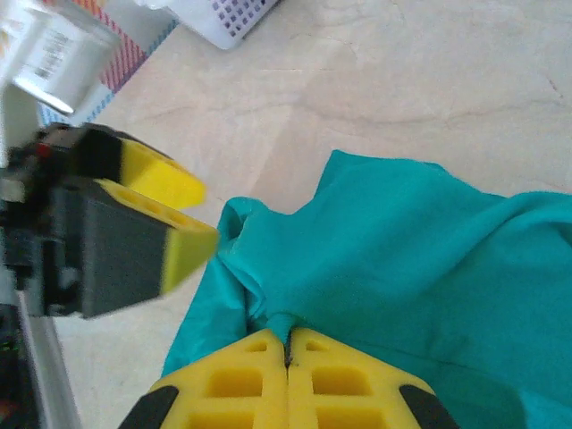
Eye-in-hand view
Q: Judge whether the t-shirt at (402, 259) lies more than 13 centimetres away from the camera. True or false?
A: true
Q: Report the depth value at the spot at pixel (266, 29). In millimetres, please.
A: 425 millimetres
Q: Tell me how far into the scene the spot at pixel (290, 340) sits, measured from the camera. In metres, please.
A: 0.081 metres
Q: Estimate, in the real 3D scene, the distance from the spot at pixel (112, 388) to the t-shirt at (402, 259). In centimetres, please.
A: 27.4 centimetres
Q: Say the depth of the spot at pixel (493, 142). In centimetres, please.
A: 23.9 centimetres
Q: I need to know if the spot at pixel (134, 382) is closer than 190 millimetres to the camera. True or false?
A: false
